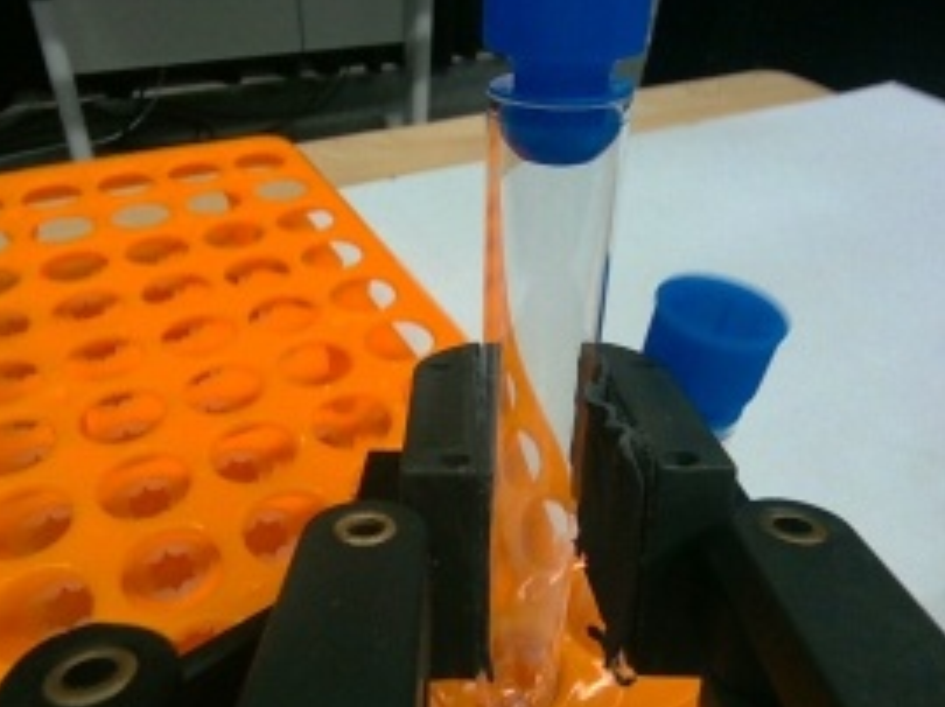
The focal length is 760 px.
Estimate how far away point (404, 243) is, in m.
0.324
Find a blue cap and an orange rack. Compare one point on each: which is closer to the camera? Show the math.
Blue cap: at (715, 330), depth: about 9.1 cm
Orange rack: at (176, 327), depth: about 19.4 cm
Comparison: 9.1 < 19.4
Closer: blue cap
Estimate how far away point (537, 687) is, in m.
0.107
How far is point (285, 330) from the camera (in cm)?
19.5
